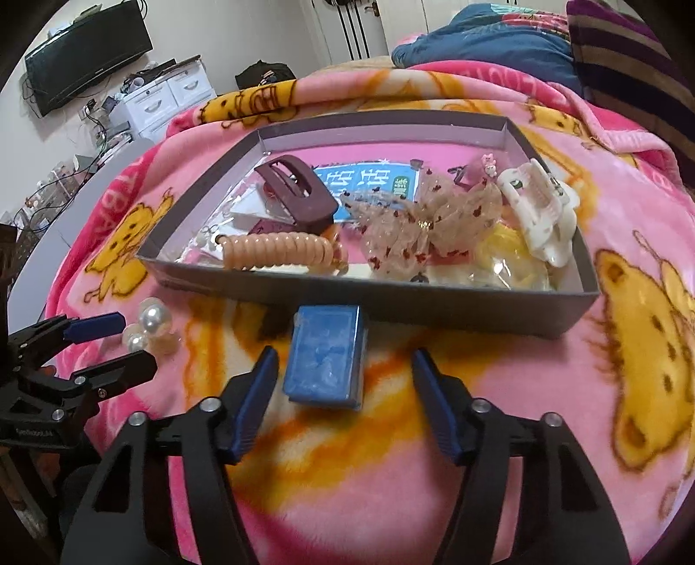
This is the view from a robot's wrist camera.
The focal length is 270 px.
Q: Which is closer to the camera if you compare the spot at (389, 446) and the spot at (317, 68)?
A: The spot at (389, 446)
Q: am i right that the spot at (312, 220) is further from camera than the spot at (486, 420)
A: Yes
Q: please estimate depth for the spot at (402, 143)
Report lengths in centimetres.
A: 25.3 centimeters
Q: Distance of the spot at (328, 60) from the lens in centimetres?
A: 235.7 centimeters
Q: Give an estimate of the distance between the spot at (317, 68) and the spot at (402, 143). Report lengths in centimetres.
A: 328.7 centimeters
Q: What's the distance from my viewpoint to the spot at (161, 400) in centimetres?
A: 12.9 centimeters
